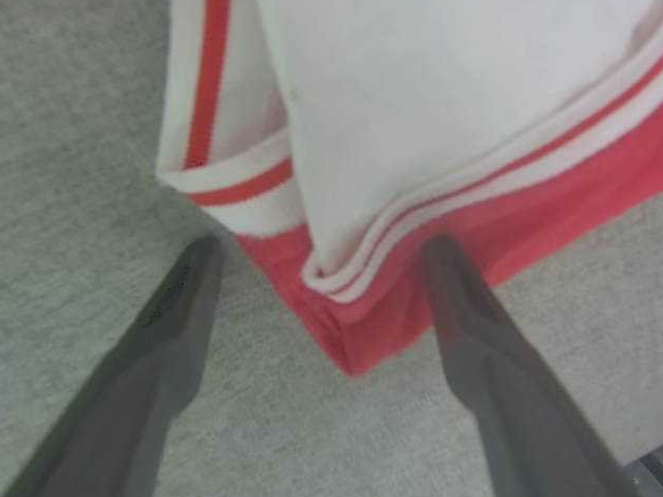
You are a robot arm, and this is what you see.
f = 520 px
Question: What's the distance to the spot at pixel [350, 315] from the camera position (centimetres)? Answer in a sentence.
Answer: Measured from the camera, the spot at pixel [350, 315] is 10.4 centimeters away.

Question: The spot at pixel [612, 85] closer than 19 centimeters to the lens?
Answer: Yes

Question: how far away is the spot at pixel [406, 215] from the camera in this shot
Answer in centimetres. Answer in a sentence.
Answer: In camera coordinates, the spot at pixel [406, 215] has a depth of 9.6 centimeters.

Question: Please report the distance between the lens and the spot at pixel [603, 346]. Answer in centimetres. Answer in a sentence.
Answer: From the lens, the spot at pixel [603, 346] is about 13.4 centimeters away.

